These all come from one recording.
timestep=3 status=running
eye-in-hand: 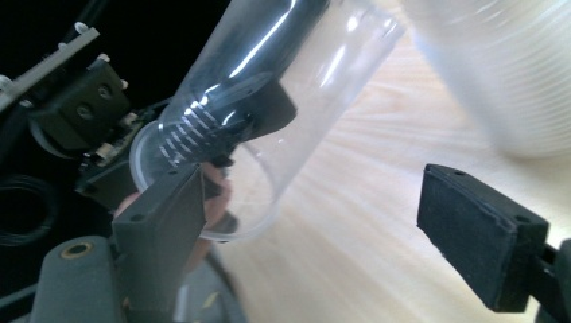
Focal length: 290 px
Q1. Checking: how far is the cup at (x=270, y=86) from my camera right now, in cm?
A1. 12.6 centimetres

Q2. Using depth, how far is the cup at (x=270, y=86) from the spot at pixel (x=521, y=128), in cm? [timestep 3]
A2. 13.1 centimetres

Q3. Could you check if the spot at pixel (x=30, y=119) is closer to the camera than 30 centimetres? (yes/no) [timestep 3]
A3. yes

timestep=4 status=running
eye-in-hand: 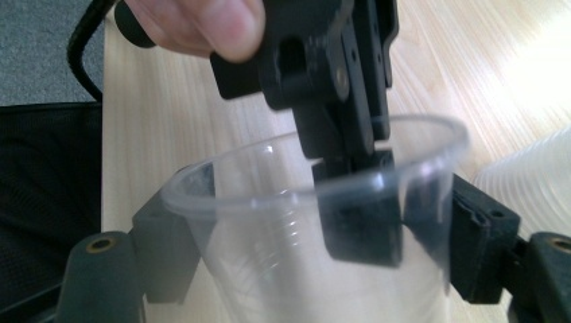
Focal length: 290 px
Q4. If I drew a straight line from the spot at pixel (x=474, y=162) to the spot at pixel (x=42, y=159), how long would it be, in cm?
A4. 35.1 centimetres

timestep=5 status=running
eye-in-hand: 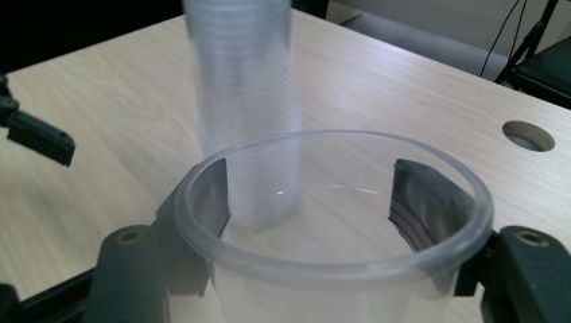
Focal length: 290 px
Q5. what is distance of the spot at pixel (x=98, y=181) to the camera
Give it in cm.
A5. 27.5 centimetres

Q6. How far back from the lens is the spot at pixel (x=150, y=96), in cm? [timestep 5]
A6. 36.6 centimetres

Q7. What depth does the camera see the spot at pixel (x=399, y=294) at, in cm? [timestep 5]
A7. 6.1 centimetres

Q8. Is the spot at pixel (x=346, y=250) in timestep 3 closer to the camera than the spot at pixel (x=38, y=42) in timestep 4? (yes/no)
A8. yes

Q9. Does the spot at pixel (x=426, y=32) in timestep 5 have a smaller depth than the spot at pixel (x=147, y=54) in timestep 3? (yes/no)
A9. no

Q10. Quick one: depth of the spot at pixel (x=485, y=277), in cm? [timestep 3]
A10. 7.4 centimetres

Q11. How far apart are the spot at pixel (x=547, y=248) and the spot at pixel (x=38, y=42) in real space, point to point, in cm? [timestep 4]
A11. 127.4 centimetres

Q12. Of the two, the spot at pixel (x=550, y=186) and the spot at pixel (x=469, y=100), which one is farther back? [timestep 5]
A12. the spot at pixel (x=469, y=100)

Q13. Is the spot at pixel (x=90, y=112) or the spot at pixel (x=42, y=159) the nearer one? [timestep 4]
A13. the spot at pixel (x=42, y=159)

